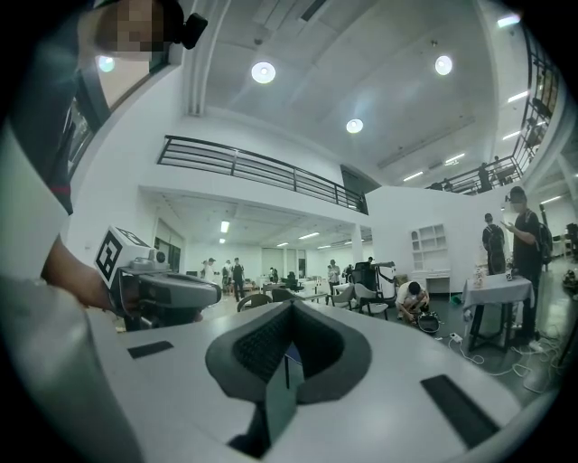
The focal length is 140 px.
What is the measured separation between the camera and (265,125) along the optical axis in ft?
12.71

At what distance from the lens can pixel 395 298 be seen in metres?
3.13

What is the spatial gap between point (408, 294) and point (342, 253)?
19.160 ft

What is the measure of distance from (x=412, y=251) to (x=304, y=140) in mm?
5454

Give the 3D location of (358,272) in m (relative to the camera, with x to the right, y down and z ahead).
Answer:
(1.679, 1.012, 3.114)

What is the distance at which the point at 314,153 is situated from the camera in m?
4.97

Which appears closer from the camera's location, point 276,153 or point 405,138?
point 276,153

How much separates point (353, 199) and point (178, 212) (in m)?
6.77

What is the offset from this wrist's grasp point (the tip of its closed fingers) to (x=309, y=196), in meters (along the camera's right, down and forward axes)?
(0.516, -1.035, 3.633)

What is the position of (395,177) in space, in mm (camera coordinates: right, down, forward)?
(7189, -3741, 7771)

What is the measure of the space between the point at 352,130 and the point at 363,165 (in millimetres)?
2941

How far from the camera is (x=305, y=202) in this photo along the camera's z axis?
3.66 meters

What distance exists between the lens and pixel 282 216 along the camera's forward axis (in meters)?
4.30

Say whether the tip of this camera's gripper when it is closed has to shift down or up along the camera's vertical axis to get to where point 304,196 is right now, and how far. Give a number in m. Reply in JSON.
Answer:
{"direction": "up", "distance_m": 1.016}

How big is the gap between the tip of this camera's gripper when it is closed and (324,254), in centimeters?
780.7

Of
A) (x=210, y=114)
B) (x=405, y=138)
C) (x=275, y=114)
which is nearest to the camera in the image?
(x=210, y=114)

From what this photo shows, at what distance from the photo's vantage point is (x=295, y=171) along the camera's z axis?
405.1cm

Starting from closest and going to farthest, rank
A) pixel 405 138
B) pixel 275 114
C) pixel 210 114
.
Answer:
1. pixel 210 114
2. pixel 275 114
3. pixel 405 138

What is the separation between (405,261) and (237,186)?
18.278 ft

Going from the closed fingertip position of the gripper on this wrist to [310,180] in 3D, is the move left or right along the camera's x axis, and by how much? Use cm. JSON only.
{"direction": "right", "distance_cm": 61.8}

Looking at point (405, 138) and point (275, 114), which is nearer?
point (275, 114)

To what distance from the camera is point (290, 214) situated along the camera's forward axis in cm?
419.5

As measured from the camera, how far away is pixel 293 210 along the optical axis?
3.49 m

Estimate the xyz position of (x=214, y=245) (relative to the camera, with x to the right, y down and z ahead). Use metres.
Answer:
(-3.876, 0.696, 6.378)

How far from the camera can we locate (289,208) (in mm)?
3414

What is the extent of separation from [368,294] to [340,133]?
6.01 m
